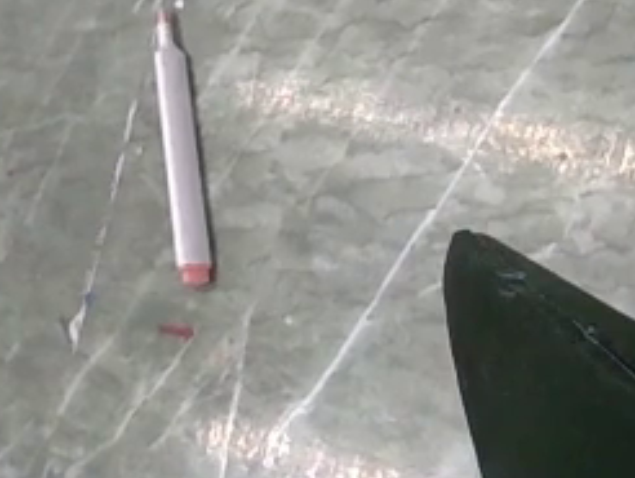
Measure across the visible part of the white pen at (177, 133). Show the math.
Actual size ≈ 11.2 cm
Opposite edges: (163, 11), (196, 285)
Size in pixels = √((196 − 163)² + (285 − 11)²) = 276 px
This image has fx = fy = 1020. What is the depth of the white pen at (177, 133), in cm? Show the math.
Depth = focal length × actual size ÷ size in pixels = 1020 × 11.2 ÷ 276 = 41.4 cm
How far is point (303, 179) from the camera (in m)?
0.37
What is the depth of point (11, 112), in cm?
45.8
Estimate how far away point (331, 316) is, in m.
0.35
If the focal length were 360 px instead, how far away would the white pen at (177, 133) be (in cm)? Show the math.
Depth = focal length × actual size ÷ size in pixels = 360 × 11.2 ÷ 276 = 14.6 cm
